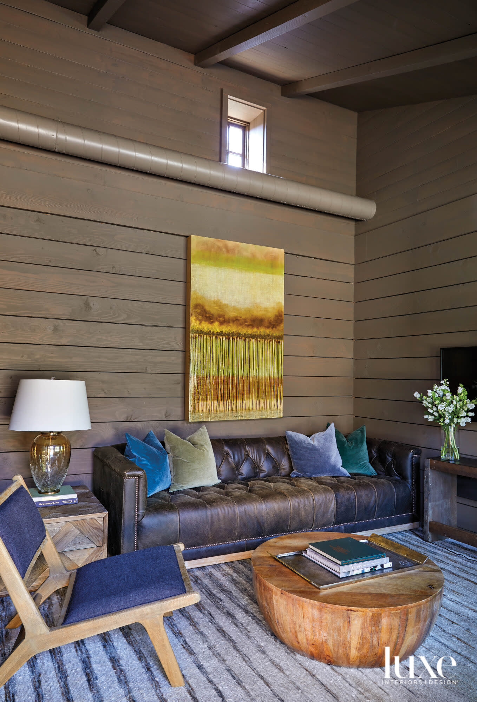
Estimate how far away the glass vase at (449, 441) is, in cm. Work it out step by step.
Edges: (450, 425), (449, 461)
Physical size ≈ 28.3 cm
Size in pixels = √((450 - 449)² + (461 - 425)²) = 36 px
Focal length ≈ 480 px
Depth = focal length · physical size / size in pixels = 480 · 28.3 / 36 = 377.3 cm
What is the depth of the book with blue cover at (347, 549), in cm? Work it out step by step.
Edges: (309, 544), (385, 556)
Physical size ≈ 38.2 cm
Size in pixels = √((385 - 309)² + (556 - 544)²) = 77 px
Depth = focal length · physical size / size in pixels = 480 · 38.2 / 77 = 238.1 cm
